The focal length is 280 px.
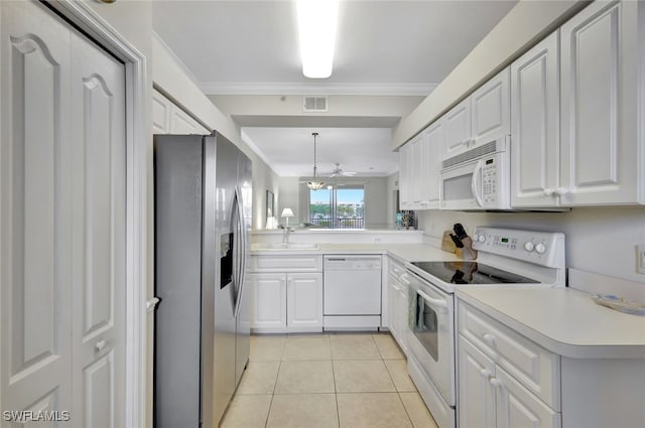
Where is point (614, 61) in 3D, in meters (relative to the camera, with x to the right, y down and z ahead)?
(1.05, -0.55, 1.00)

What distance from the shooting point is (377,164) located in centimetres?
802

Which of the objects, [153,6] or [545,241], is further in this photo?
[153,6]

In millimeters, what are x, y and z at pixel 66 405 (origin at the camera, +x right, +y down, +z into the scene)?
(-828, 618, 902)

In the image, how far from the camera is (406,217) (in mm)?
4477

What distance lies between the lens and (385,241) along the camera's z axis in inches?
144

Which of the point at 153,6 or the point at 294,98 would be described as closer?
the point at 153,6

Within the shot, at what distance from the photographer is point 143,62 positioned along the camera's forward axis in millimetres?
1213

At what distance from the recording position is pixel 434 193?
2.49m

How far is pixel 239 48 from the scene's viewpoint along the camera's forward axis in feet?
7.93

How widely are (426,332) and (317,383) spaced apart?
95cm

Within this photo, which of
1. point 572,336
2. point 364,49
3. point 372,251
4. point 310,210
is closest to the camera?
point 572,336

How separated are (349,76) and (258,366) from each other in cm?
291

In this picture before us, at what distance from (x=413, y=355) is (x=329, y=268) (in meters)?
1.20

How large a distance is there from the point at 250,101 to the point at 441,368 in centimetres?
302

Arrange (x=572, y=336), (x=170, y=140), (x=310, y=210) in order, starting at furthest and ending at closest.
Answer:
(x=310, y=210) → (x=170, y=140) → (x=572, y=336)

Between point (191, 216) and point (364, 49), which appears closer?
point (191, 216)

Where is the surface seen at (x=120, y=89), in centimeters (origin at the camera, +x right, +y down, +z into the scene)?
(-83, -52, 115)

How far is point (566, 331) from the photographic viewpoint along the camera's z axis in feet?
3.08

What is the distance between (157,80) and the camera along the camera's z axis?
5.61ft

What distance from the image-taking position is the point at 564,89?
1193 millimetres

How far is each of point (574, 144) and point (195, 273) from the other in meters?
1.84

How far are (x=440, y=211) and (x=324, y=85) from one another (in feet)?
6.39
